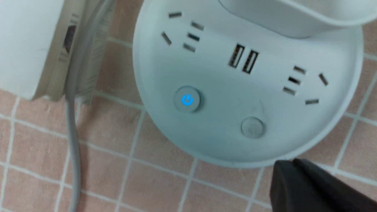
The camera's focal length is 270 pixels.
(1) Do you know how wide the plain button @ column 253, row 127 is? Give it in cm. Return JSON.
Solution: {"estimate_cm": 1.5}
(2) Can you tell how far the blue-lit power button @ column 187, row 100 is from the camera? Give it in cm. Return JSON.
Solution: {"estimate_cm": 16.3}
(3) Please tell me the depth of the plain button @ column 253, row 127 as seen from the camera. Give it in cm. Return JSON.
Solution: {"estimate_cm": 16.3}
